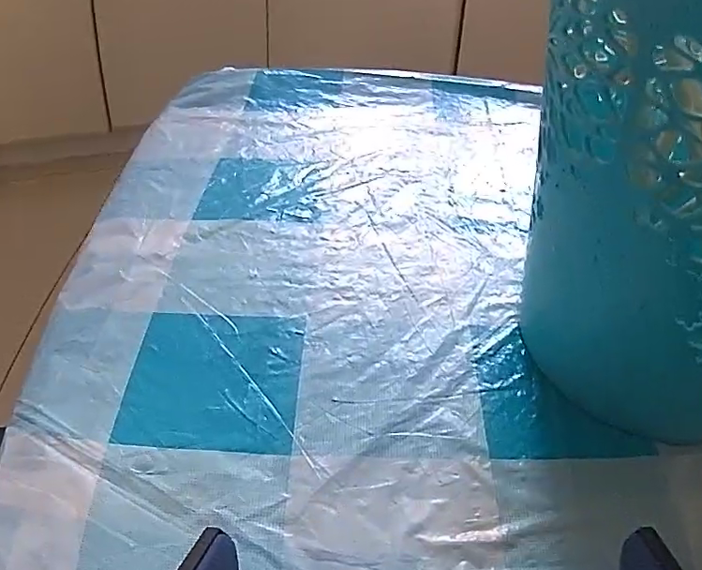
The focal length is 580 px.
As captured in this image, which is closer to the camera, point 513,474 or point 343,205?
point 513,474

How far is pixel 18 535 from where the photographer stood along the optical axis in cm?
12.9

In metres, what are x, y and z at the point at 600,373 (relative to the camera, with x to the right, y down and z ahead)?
(0.073, 0.025, 0.156)

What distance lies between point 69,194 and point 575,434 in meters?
1.213

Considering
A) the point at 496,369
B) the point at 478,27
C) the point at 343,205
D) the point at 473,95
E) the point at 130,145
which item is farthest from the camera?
the point at 130,145

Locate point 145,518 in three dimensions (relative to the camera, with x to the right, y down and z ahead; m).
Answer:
(-0.056, 0.059, 0.137)

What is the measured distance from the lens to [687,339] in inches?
5.14

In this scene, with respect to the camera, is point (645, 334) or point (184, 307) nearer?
point (645, 334)

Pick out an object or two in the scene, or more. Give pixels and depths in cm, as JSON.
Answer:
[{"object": "table", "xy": [261, 299], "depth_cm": 20.5}]

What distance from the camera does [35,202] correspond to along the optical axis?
1123 mm

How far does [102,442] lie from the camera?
0.509 ft

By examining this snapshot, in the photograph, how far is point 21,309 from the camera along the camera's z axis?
2.829 feet

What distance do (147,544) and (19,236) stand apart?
110.0 centimetres

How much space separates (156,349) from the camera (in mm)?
185

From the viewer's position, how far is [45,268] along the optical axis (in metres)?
0.944

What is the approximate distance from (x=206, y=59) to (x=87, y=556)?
44.69 inches

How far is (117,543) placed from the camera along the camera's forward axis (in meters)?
0.131

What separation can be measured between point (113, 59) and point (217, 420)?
116.5 cm
